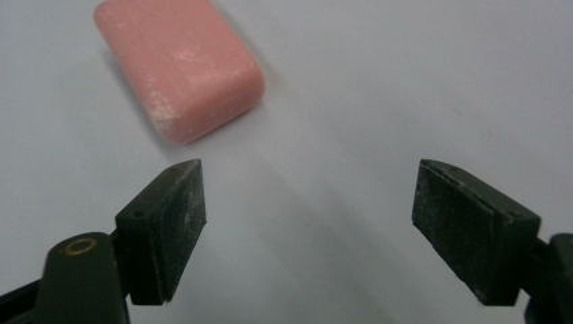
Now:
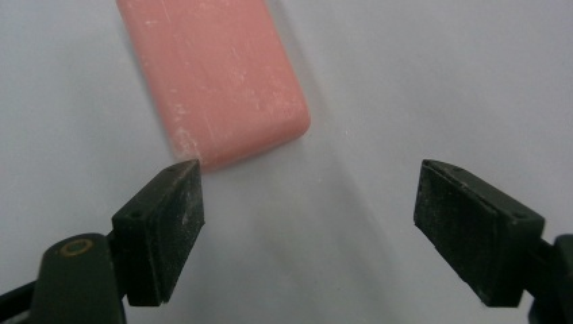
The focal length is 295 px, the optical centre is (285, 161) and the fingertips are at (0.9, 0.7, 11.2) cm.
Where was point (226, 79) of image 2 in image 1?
[185, 51]
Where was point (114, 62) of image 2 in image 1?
[99, 79]
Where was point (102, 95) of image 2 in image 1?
[91, 104]
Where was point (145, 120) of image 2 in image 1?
[128, 115]
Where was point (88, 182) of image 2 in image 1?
[84, 175]
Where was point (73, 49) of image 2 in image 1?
[66, 76]
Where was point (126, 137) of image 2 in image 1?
[113, 131]
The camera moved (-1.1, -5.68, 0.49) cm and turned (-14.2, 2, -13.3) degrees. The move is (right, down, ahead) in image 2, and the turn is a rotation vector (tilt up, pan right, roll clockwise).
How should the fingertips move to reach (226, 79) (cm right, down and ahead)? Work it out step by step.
Match in image 1: (185, 51)
Lens distortion: small
Corrected for the turn = (185, 51) rotated by (14.2, -2, 13.3) degrees = (199, -71)
Parallax in y = -71 − 79 = -150 px
Pixels from centre = -71 − 161 = -232 px
Depth = (focal length × move down − pixels from centre × move ahead) ÷ parallax = (295 × (-5.68) − (-232) × 0.49) ÷ (-150) = (-1675.6 − (-113.68)) ÷ (-150) = -1561.92 ÷ (-150) = 10.4 cm
Right of the camera = (x − centre x) × depth ÷ focal length = (226 − 285) × 10.4 ÷ 295 = -2.1 cm
Down from the camera = (y − centre y) × depth ÷ focal length = (79 − 161) × 10.4 ÷ 295 = -2.9 cm
From the fingertips = (right, down, depth) − fingertips = (-2.1, -2.9, 10.4) − (0.9, 0.7, 11.2) = (-3.0, -3.6, -0.8) cm
Between the fingers? no
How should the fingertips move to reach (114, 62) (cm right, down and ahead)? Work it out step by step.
Match in image 1: (99, 79)
Lens distortion: small
Corrected for the turn = (99, 79) rotated by (14.2, -2, 13.3) degrees = (95, -61)
Parallax in y = -61 − 62 = -123 px
Pixels from centre = -61 − 161 = -222 px
Depth = (focal length × move down − pixels from centre × move ahead) ÷ parallax = (295 × (-5.68) − (-222) × 0.49) ÷ (-123) = (-1675.6 − (-108.78)) ÷ (-123) = -1566.82 ÷ (-123) = 12.7 cm
Right of the camera = (x − centre x) × depth ÷ focal length = (114 − 285) × 12.7 ÷ 295 = -7.4 cm
Down from the camera = (y − centre y) × depth ÷ focal length = (62 − 161) × 12.7 ÷ 295 = -4.3 cm
From the fingertips = (right, down, depth) − fingertips = (-7.4, -4.3, 12.7) − (0.9, 0.7, 11.2) = (-8.3, -5.0, 1.5) cm
Between the fingers? no
